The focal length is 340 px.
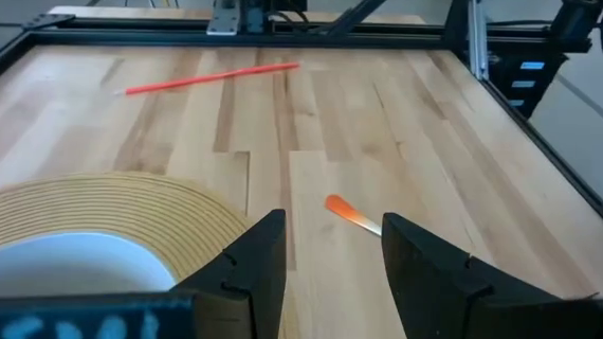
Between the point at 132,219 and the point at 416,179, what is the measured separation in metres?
0.29

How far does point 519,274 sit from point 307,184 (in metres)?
0.21

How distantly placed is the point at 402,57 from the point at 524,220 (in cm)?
36.1

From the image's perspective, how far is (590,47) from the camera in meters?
0.65

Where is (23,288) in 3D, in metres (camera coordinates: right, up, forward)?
(-0.182, -0.078, 0.227)

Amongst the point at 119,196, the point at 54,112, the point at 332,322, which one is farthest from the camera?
the point at 54,112

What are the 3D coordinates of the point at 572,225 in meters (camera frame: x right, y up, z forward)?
(0.274, -0.056, 0.338)

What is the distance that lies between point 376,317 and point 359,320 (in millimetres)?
14

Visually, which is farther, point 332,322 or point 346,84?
point 346,84

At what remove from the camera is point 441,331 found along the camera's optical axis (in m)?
0.07

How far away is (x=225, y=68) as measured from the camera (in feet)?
1.76

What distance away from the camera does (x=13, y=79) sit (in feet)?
1.60

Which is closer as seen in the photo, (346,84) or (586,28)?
(346,84)

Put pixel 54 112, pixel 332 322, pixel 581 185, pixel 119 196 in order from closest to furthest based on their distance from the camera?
pixel 332 322 → pixel 119 196 → pixel 581 185 → pixel 54 112

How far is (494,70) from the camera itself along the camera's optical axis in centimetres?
66.3

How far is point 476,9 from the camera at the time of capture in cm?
57.1

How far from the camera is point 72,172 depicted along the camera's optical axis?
362 mm

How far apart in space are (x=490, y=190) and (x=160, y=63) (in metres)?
0.50

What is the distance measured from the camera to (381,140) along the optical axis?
42.5 centimetres

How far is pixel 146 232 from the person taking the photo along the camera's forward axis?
30.9cm

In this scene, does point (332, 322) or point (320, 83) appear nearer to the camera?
point (332, 322)

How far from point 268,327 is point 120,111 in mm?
444

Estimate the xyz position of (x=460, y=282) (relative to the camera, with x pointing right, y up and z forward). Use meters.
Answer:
(0.030, -0.021, 0.064)
